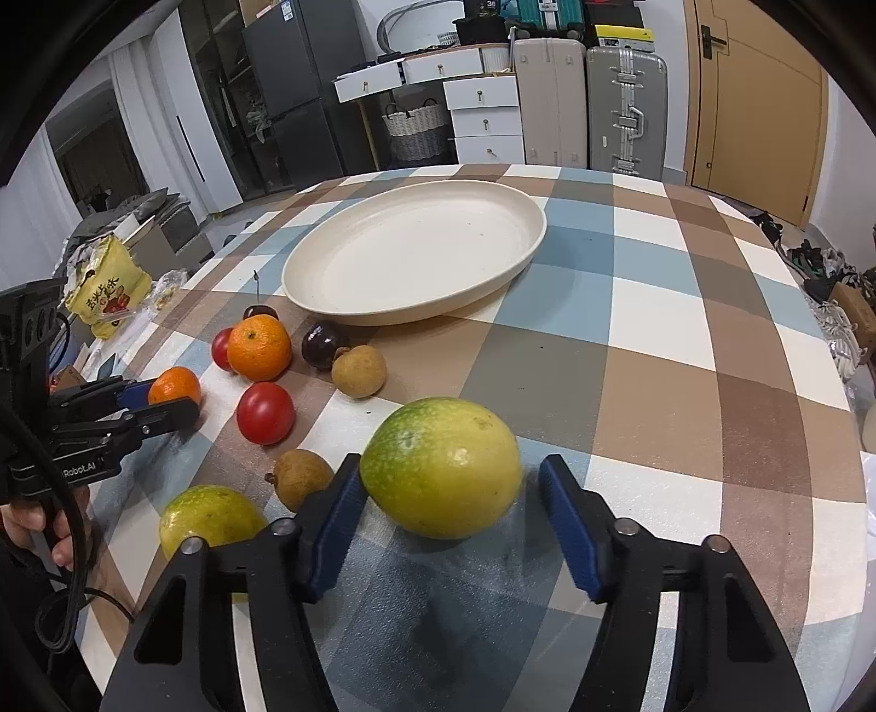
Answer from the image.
Q: Pushing the green fruit seen at (442, 468) over toward the red tomato seen at (266, 411): right or left, camera view?
A: left
Q: Which way do you tap the red tomato seen at (266, 411), right or left in this view, to open the gap between it and the green fruit seen at (442, 468)?
A: left
Q: First claim: the red tomato seen at (266, 411) is nearer the camera than the green fruit seen at (442, 468). Second claim: the green fruit seen at (442, 468) is nearer the camera than the red tomato seen at (266, 411). Which is true, the second claim or the first claim?
A: the second claim
Q: Judging sizes from this photo as if everything were the same distance away, would you overestimate or underestimate the size of the red tomato seen at (266, 411) relative to the green fruit seen at (442, 468)?
A: underestimate
